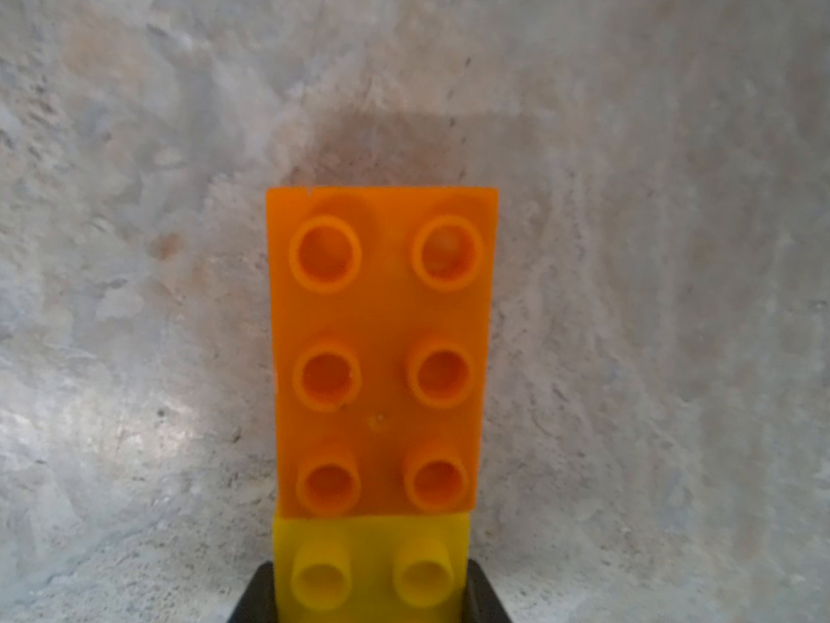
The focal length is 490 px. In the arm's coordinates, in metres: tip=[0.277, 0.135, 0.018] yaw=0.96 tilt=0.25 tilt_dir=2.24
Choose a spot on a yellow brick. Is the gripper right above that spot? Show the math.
Yellow brick: pixel (371, 541)
Spot straight below the gripper: (365, 580)
Gap right in the image ≈ 0.000 m
Gap up in the image ≈ 0.018 m
Image right, in the arm's axes = (cos(yaw), sin(yaw)) = (cos(0.96), sin(0.96)) = (0.574, 0.819)
Image up, in the arm's axes = (-sin(yaw), cos(yaw)) = (-0.819, 0.574)
Move = gap right · image right + gap up · image up = 0.000 · (0.574, 0.819) + 0.018 · (-0.819, 0.574) = (-0.015, 0.010) m
New position = tip + move = (0.277, 0.135) + (-0.015, 0.010) = (0.262, 0.145) m
Distance to move = √((-0.015)² + 0.010²) = 0.018 m
Lined up (within 0.02 m)? 0.018 < 0.02, so yes
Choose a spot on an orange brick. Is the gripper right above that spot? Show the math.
Orange brick: pixel (381, 341)
Spot straight below the gripper: (365, 580)
Gap right in the image ≈ 0.000 m
Gap up in the image ≈ 0.050 m
Image right, in the arm's axes = (cos(yaw), sin(yaw)) = (cos(0.96), sin(0.96)) = (0.574, 0.819)
Image up, in the arm's axes = (-sin(yaw), cos(yaw)) = (-0.819, 0.574)
Move = gap right · image right + gap up · image up = 0.000 · (0.574, 0.819) + 0.050 · (-0.819, 0.574) = (-0.041, 0.029) m
New position = tip + move = (0.277, 0.135) + (-0.041, 0.029) = (0.236, 0.164) m
Distance to move = √((-0.041)² + 0.029²) = 0.050 m
Lined up (within 0.02 m)? 0.050 ≥ 0.02, so no
